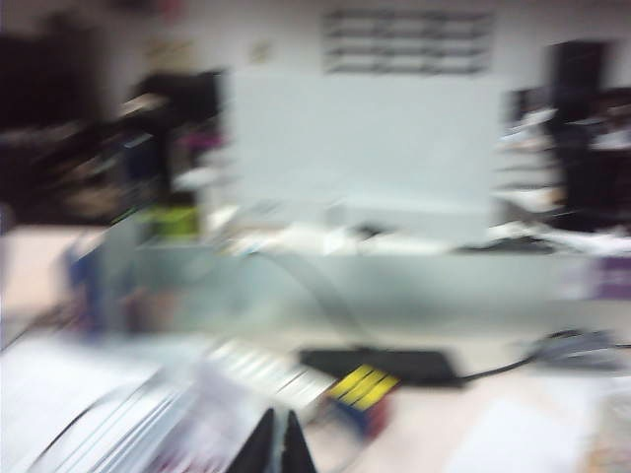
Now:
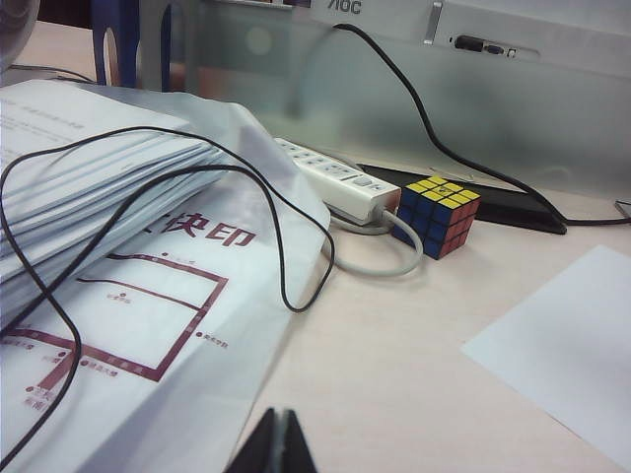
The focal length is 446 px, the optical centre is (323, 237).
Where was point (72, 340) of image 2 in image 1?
out of view
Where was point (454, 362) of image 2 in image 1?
out of view
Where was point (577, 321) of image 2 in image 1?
out of view
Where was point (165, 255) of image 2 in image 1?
out of view
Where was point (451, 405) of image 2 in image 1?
out of view
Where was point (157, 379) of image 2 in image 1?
out of view
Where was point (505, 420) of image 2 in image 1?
out of view
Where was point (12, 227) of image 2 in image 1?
out of view
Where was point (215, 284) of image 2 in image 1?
out of view
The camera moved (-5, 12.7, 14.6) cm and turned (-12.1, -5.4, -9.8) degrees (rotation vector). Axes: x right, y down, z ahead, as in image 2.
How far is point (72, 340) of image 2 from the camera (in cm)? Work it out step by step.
Same point in image 1: out of view, so can't triangulate
Depth by eye ≈ 25.5 cm
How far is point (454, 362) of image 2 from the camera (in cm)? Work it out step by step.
Same point in image 1: out of view, so can't triangulate
Depth by eye ≈ 32.3 cm
